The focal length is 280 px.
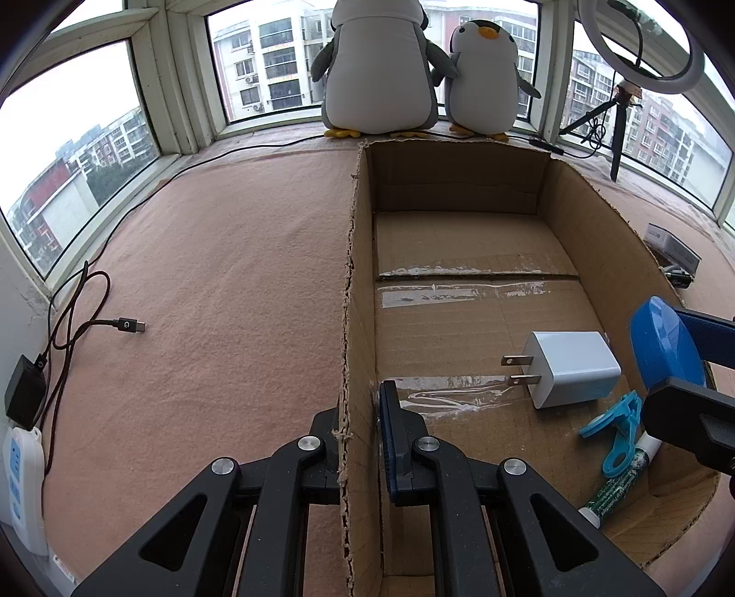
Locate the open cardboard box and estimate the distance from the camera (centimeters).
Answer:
(460, 175), 19.8 centimeters

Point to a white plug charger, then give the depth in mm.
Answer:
(570,368), 103 mm

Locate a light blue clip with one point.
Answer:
(631, 419)

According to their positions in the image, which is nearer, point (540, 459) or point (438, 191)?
point (540, 459)

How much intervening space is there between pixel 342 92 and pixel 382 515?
0.459 metres

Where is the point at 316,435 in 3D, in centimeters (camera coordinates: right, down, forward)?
(-1.6, 3.9, 8.3)

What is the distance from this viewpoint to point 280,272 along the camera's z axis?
0.629 ft

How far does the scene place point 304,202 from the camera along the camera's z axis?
249mm

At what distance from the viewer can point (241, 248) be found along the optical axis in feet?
0.699

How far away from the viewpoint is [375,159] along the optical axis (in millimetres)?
191

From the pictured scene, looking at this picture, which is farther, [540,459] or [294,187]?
[294,187]

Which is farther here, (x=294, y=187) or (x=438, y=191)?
(x=294, y=187)

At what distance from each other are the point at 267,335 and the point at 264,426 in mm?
55

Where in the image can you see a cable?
[129, 325]

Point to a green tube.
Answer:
(616, 492)

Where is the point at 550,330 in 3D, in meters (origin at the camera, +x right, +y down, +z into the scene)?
(0.111, 0.011, 0.148)

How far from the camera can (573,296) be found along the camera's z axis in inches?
6.37

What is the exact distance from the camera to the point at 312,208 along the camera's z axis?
24.2 centimetres

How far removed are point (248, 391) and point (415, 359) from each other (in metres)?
0.091

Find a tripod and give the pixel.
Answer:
(618,142)

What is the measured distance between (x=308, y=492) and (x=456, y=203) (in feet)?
0.736

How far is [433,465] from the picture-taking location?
0.071 metres

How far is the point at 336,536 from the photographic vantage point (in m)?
0.095
